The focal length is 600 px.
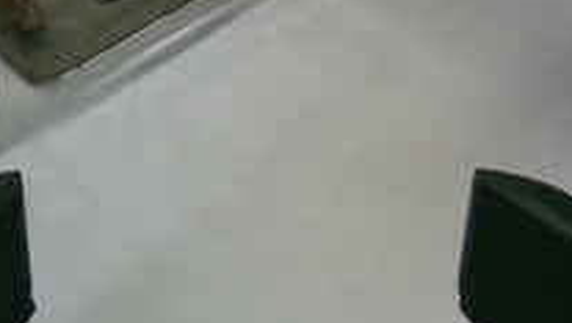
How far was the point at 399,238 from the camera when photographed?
0.851 feet

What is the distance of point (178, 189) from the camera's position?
0.806 ft

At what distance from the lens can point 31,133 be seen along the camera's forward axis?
24.3 centimetres

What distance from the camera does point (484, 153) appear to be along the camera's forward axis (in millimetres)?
305

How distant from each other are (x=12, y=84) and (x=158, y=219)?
0.096 metres

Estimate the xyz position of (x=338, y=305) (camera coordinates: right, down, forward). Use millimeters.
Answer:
(19, 54, 232)

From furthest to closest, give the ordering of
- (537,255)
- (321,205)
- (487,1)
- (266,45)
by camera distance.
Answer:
(487,1), (266,45), (321,205), (537,255)

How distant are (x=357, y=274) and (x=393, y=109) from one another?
0.099 m

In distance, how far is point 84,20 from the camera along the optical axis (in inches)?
9.95

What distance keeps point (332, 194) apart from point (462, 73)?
0.400ft

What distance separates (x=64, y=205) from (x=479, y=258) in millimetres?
174

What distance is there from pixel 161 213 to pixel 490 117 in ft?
0.591

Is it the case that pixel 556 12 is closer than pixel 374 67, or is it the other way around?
pixel 374 67

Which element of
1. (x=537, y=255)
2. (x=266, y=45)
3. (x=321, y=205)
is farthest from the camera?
(x=266, y=45)

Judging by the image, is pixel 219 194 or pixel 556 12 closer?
pixel 219 194

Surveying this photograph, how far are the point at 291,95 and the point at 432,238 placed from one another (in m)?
0.093

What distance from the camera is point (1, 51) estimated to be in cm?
25.8

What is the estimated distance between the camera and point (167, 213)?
23.7 centimetres

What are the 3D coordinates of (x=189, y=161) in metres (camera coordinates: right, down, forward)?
(-0.042, 0.000, 0.256)

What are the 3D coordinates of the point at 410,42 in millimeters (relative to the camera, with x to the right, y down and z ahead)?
(67, -66, 345)

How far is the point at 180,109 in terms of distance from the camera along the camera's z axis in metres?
0.273

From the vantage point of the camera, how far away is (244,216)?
0.246 meters

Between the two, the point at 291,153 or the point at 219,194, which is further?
the point at 291,153
